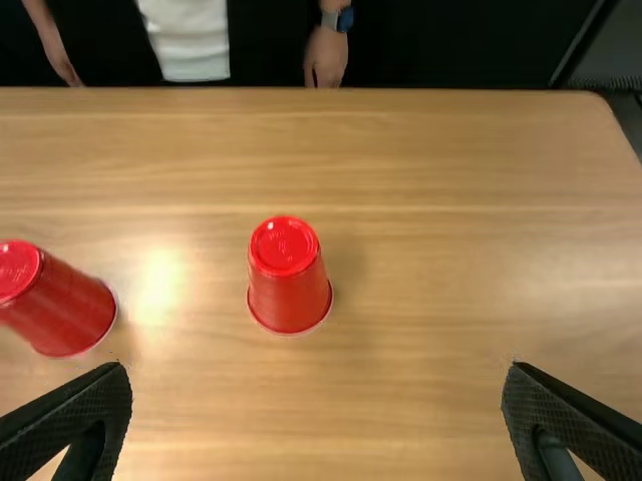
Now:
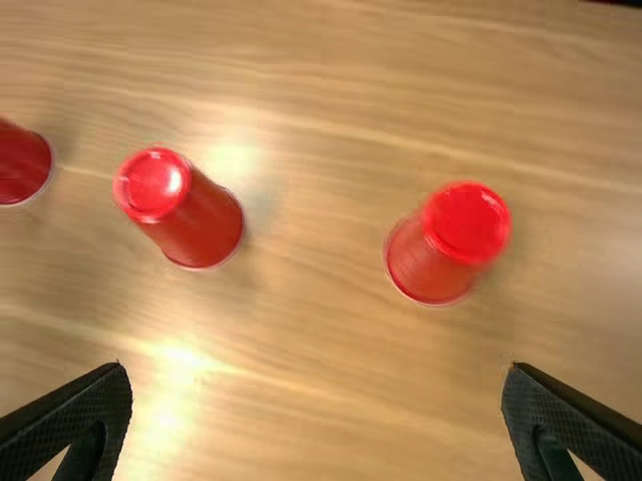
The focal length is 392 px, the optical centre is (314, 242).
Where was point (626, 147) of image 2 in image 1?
[423, 180]
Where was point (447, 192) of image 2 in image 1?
[262, 227]
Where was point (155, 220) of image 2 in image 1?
[8, 302]
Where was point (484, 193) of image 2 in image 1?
[290, 221]
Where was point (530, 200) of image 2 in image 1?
[361, 232]
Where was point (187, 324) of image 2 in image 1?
hidden
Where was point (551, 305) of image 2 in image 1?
[396, 310]
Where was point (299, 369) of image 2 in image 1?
[182, 427]
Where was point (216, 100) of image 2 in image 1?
[83, 206]
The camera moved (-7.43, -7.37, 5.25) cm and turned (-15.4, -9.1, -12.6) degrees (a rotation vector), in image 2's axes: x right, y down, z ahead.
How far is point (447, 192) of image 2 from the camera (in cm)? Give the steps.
Match in image 1: (262, 227)
Lens distortion: small
Without the rotation = (262, 227) rotated by (15.4, 9.1, 12.6) degrees = (340, 114)
Disparity in x = 340 - 447 = -107 px
Pixels from centre = 340 - 314 = 26 px
Depth = (focal length · move right - pixels from centre · move ahead) / disparity = (392 · (-7.43) - 26 · 5.25) / (-107) = (-2912.56 - 136.5) / (-107) = -3049.06 / (-107) = 28.5 cm
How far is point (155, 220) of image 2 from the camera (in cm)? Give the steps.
Match in image 1: (8, 302)
Lens distortion: small
Without the rotation = (8, 302) rotated by (15.4, 9.1, 12.6) degrees = (100, 140)
Disparity in y = 140 - 220 = -80 px
Pixels from centre = 140 - 242 = -102 px
Depth = (focal length · move down - pixels from centre · move ahead) / disparity = (392 · (-7.37) - (-102) · 5.25) / (-80) = (-2889.04 - (-535.5)) / (-80) = -2353.54 / (-80) = 29.4 cm
